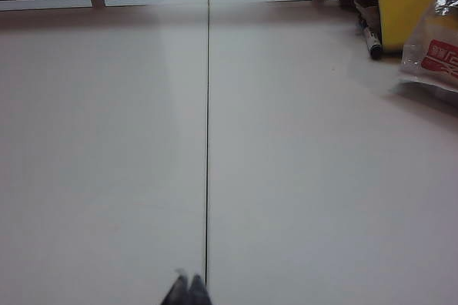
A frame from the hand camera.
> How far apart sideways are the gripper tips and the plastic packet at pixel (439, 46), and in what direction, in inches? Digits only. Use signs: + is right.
8.4
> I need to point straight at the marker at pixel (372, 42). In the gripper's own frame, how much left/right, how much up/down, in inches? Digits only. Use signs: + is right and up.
(7.7, -1.9)
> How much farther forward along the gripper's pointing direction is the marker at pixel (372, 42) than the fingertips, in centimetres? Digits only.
40.0
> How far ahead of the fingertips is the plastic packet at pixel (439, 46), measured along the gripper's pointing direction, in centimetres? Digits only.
28.5
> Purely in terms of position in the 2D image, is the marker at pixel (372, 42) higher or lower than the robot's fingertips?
higher
